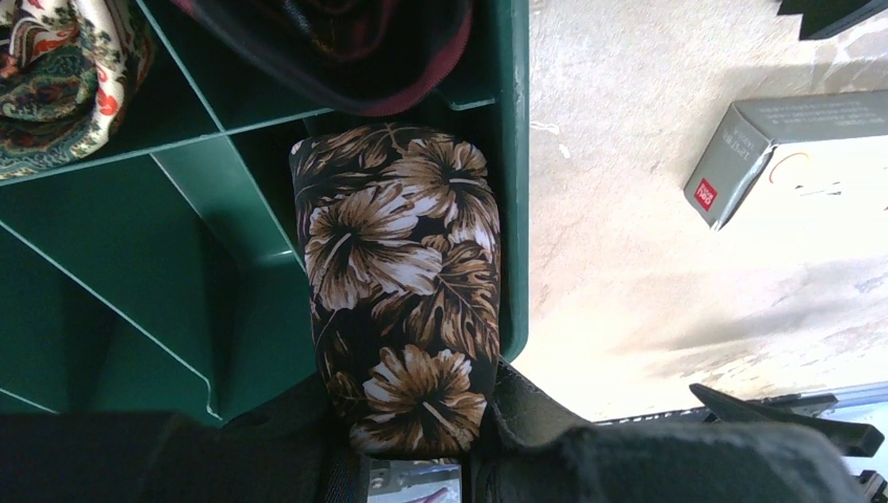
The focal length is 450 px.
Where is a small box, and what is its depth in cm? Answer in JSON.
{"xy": [794, 161], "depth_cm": 19.2}
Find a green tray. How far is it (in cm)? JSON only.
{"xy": [155, 285], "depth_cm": 15.2}
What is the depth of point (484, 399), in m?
0.083
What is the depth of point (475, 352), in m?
0.086
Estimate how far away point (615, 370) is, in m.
0.424
